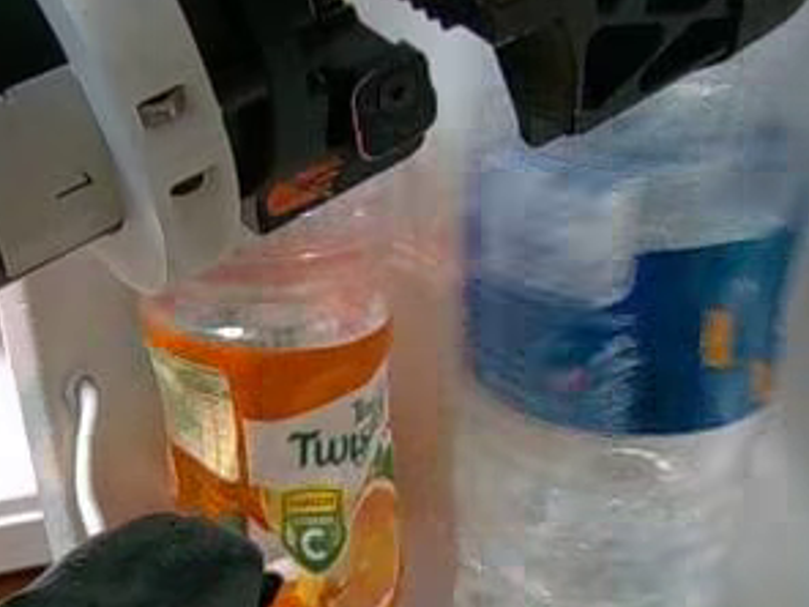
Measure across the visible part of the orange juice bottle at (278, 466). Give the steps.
Physical size ≈ 5.0 cm
Edges: (172, 472), (391, 460)
Size in pixels = √((391 − 172)² + (472 − 460)²) = 219 px
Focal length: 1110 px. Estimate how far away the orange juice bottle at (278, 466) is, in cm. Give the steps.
Depth = focal length × physical size ÷ size in pixels = 1110 × 5.0 ÷ 219 = 25.3 cm
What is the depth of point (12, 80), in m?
0.10
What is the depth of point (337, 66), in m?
0.13
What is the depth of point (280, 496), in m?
0.24
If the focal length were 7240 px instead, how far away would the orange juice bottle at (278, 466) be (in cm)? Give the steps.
Depth = focal length × physical size ÷ size in pixels = 7240 × 5.0 ÷ 219 = 165.3 cm
